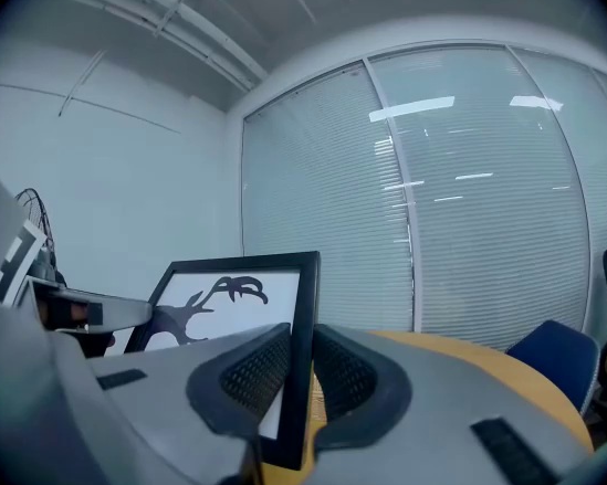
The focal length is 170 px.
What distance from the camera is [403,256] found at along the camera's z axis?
2.228 ft

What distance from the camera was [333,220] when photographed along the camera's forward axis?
843 mm

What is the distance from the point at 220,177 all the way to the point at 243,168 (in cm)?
25.4

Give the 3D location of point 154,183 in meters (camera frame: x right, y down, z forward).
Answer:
(-0.978, -0.379, 0.847)

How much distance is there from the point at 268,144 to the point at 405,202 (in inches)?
38.54

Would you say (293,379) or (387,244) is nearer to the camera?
(293,379)

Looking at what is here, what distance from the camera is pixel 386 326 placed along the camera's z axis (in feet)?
2.293

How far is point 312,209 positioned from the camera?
903mm

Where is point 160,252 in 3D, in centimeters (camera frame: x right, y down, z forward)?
(-90.2, 6.7, 87.3)

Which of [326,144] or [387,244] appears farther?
[326,144]

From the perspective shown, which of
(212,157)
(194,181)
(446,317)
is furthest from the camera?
(212,157)

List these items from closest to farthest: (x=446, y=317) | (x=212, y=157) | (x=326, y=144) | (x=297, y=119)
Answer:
(x=446, y=317) < (x=326, y=144) < (x=297, y=119) < (x=212, y=157)

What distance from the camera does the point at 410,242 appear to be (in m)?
0.660

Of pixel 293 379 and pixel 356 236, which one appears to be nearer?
pixel 293 379

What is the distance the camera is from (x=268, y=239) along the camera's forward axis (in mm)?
1053

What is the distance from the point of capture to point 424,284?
2.040 feet

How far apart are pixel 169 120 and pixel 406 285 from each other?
1878mm

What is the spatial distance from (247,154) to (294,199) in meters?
0.637

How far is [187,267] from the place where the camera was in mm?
155

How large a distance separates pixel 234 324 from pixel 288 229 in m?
0.872

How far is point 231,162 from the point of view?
4.111ft

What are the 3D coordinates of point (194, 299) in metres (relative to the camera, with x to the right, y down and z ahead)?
(-0.101, 0.054, 0.135)

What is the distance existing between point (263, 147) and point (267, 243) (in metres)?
0.706
